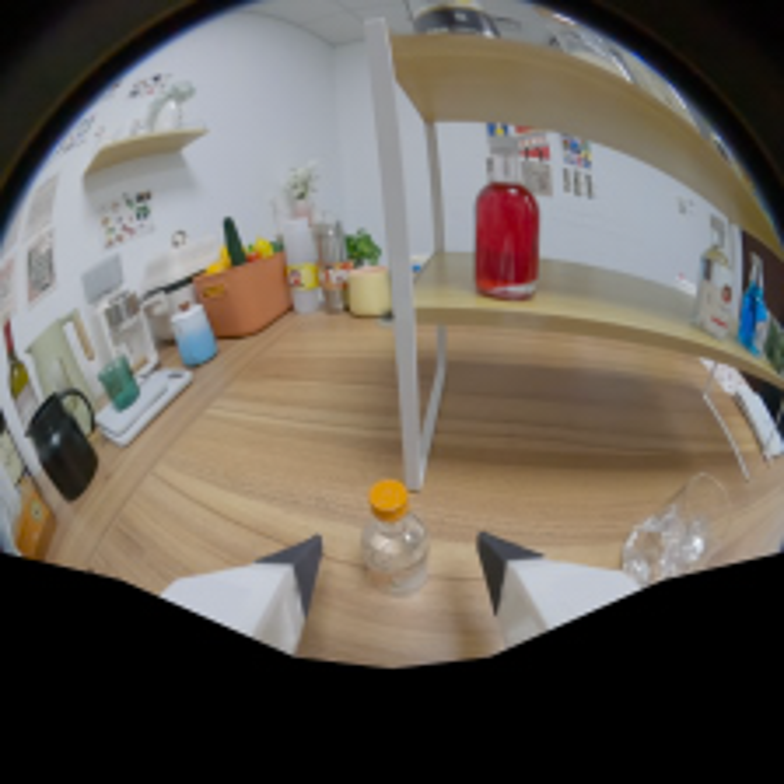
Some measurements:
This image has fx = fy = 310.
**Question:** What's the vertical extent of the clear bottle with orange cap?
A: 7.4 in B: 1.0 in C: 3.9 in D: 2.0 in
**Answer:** C

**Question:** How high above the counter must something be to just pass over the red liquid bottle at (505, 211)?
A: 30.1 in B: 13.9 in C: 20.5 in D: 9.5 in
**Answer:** D

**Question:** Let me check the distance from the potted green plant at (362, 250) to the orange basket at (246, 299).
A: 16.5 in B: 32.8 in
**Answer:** B

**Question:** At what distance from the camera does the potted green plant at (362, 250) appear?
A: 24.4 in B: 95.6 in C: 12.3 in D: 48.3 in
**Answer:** D

